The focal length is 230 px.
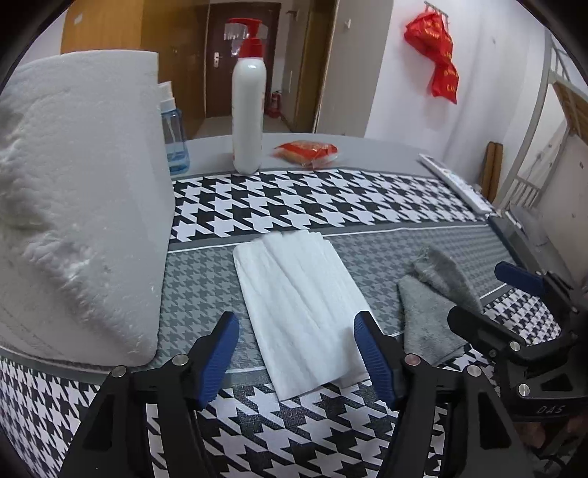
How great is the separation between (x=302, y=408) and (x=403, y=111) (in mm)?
1507

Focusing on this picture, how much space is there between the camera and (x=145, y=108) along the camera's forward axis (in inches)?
4.13

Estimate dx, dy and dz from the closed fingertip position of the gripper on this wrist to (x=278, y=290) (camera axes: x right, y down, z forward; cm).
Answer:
(-1.2, -1.1, 2.5)

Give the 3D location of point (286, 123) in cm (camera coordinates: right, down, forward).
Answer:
(-13.3, -187.1, 281.1)

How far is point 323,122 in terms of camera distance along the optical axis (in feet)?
5.530

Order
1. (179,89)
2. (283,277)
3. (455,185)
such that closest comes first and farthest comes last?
(283,277) → (455,185) → (179,89)

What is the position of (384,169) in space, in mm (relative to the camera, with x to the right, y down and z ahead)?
(147, -142, 334)

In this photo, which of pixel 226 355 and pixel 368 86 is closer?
pixel 226 355

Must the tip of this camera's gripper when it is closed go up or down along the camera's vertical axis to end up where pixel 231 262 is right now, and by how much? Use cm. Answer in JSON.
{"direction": "up", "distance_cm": 2.9}

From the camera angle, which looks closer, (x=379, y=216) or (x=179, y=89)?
(x=379, y=216)

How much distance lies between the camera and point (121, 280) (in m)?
0.086

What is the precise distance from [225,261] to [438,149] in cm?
178.6

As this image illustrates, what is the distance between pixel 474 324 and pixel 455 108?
177.8cm

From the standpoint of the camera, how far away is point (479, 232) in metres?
0.257

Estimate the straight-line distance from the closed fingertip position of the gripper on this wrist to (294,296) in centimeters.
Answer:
2.4

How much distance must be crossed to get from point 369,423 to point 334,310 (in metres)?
0.080

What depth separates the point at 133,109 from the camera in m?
0.087

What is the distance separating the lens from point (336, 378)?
0.122m

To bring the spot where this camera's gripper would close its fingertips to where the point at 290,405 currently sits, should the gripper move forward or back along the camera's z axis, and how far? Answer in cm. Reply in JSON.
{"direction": "back", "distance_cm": 2.1}

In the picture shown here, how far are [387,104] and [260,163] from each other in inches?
48.04

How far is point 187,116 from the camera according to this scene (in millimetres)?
1840

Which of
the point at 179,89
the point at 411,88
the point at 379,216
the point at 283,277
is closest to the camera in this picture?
the point at 283,277

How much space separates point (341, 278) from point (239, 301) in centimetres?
7.8

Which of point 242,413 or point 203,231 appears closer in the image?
point 242,413

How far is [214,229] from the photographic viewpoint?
19.7 centimetres

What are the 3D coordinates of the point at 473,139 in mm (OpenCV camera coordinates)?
(1484, -968, 1263)

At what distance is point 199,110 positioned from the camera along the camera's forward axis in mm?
2432
